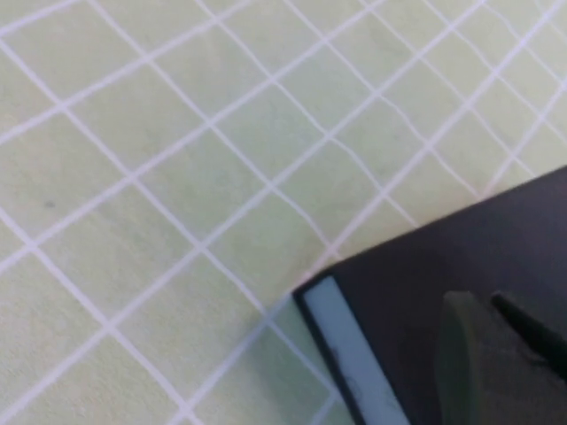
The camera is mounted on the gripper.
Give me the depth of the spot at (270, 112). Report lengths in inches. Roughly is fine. roughly 10 inches
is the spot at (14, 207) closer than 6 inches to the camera no
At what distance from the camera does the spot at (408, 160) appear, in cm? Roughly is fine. roughly 29 centimeters
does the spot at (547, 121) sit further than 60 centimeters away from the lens no
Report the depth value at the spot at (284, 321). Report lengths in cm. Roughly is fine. roughly 22 centimeters
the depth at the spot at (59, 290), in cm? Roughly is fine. roughly 19 centimeters
